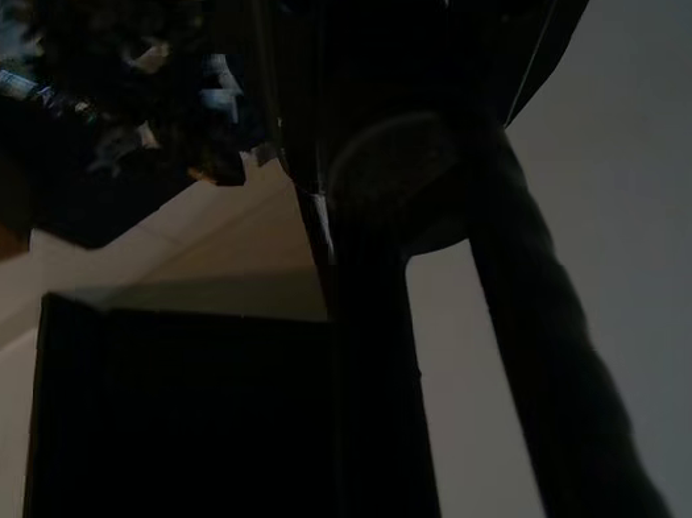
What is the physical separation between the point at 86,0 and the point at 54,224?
462mm

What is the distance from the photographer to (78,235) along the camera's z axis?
98.1 centimetres

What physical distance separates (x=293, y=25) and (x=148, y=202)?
97.0 cm

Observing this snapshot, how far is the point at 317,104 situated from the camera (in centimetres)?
7.2

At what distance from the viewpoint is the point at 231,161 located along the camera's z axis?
2.473ft

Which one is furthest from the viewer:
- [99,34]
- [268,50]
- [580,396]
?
[99,34]

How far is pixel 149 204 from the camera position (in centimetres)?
97.0

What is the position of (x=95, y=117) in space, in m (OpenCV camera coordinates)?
(-0.376, -0.213, 0.777)

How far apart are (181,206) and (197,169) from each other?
11.81 inches

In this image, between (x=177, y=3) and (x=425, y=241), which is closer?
(x=425, y=241)

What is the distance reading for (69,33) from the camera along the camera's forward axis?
63.0cm

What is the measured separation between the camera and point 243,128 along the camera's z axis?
0.81 m

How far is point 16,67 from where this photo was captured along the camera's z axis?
0.66 meters

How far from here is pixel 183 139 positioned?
0.70 metres

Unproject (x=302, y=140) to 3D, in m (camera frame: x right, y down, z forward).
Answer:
(-0.006, -0.018, 0.078)

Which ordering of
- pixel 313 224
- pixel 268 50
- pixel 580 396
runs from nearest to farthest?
pixel 580 396
pixel 268 50
pixel 313 224

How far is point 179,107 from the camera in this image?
2.308ft

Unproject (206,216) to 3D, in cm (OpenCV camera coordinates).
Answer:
(-28.3, -8.6, 106.3)

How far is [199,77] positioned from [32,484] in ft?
2.53

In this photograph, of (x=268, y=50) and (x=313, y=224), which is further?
(x=313, y=224)

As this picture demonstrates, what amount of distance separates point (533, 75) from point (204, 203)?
1.01 meters

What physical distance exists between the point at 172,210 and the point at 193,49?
0.42 m

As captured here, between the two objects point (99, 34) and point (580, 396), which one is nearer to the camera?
point (580, 396)
